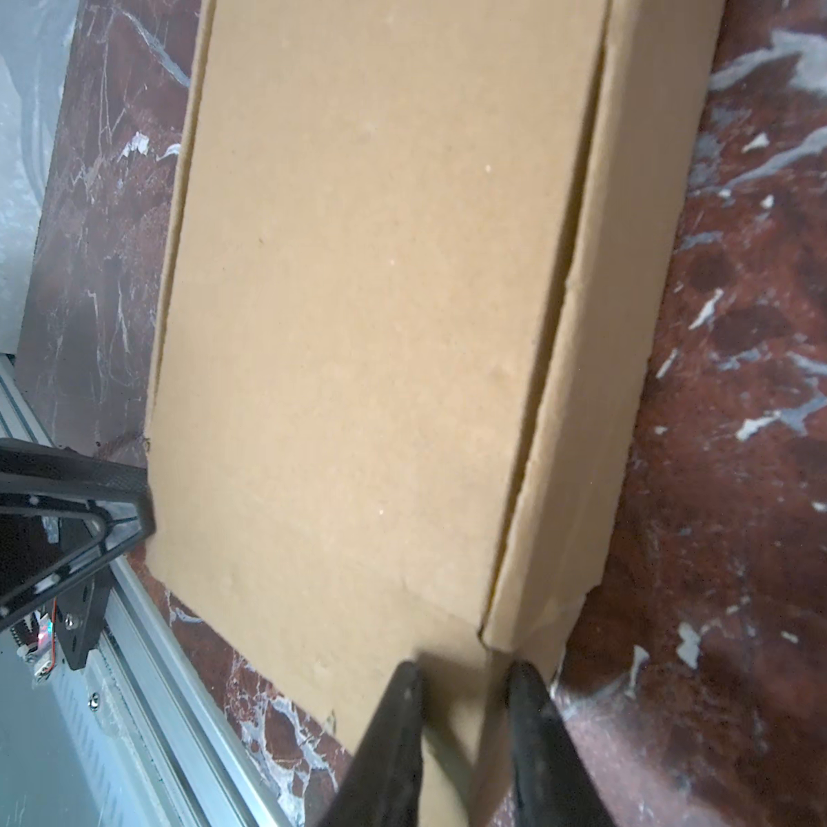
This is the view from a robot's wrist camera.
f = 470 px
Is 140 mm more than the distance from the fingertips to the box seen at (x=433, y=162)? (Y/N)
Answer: Y
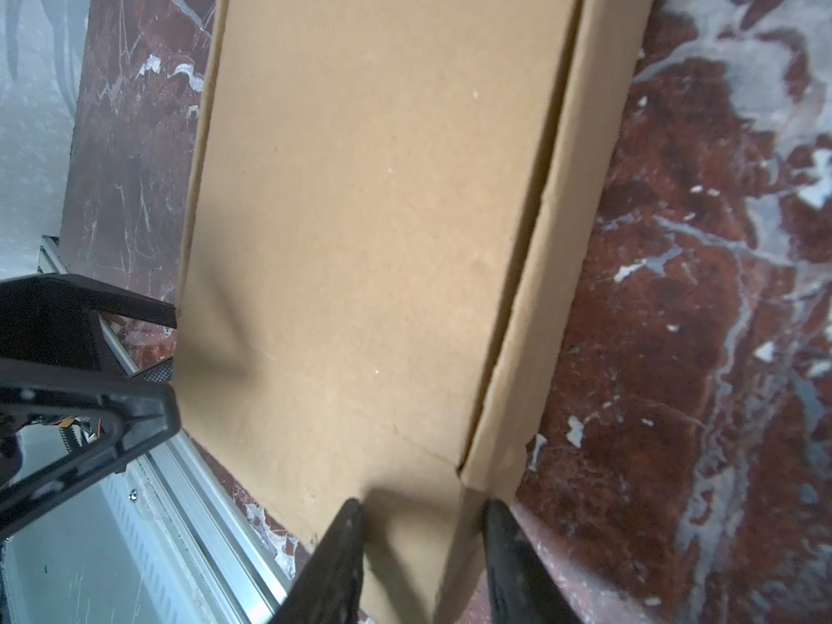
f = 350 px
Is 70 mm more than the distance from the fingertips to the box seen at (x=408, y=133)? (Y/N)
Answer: N
